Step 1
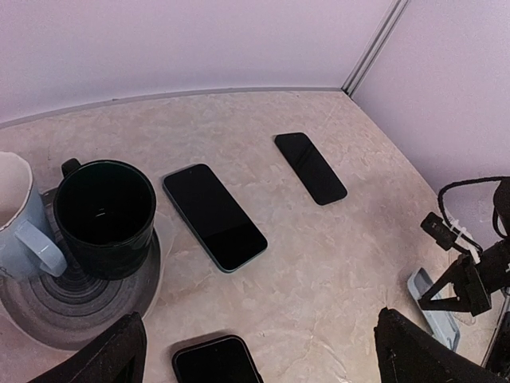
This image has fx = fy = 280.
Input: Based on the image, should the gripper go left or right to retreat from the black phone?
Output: Right.
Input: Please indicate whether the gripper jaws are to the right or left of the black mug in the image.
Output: Right.
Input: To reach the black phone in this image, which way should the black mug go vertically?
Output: Down.
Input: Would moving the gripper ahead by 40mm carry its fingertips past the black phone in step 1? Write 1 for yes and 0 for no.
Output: 0
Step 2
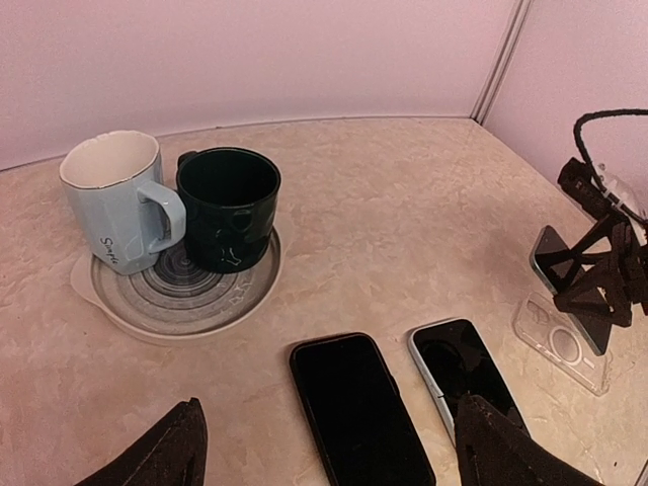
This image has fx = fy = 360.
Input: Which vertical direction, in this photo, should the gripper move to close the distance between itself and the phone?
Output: Down.
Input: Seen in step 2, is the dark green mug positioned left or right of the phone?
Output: Left.
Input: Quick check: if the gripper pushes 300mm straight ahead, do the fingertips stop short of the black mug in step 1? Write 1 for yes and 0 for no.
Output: 0
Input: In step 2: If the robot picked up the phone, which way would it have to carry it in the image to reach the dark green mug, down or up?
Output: Up.
